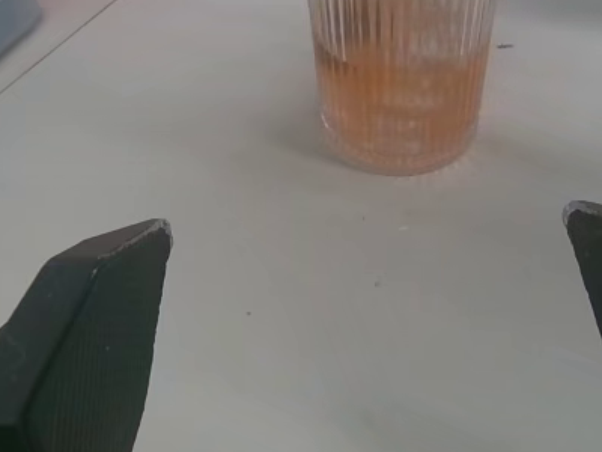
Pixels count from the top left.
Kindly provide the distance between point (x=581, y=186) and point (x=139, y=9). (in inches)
about 10.3 inches
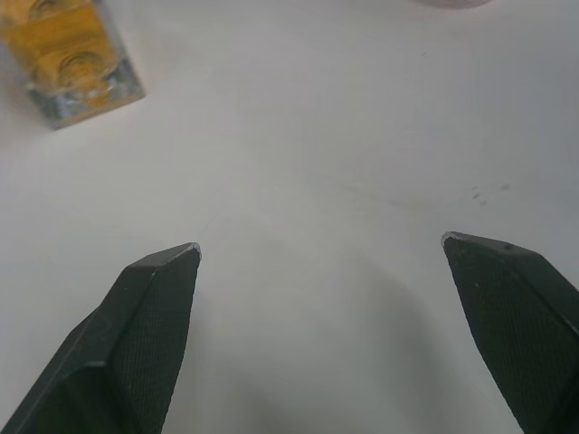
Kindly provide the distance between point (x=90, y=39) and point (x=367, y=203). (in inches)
about 6.1 inches
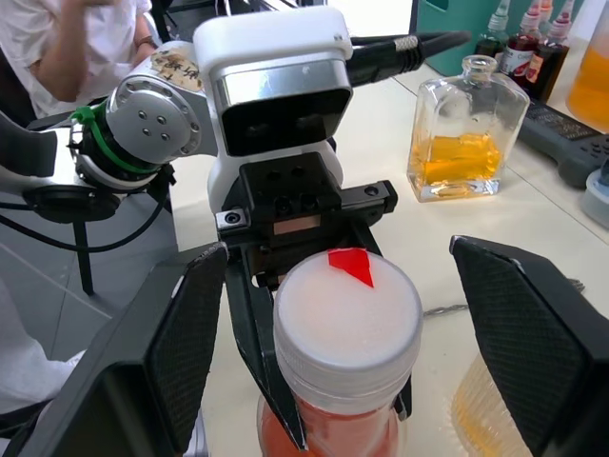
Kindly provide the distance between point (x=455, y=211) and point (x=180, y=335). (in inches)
about 14.9 inches
